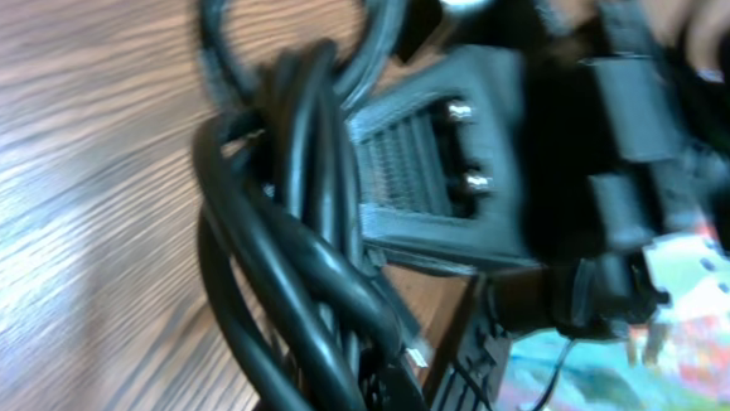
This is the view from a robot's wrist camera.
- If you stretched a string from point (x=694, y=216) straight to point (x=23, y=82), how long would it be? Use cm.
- That's roughly 31.0 centimeters.
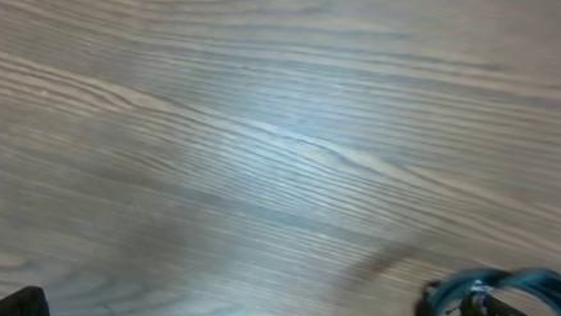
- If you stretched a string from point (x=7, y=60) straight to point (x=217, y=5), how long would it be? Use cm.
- That's roughly 18.4 centimeters.
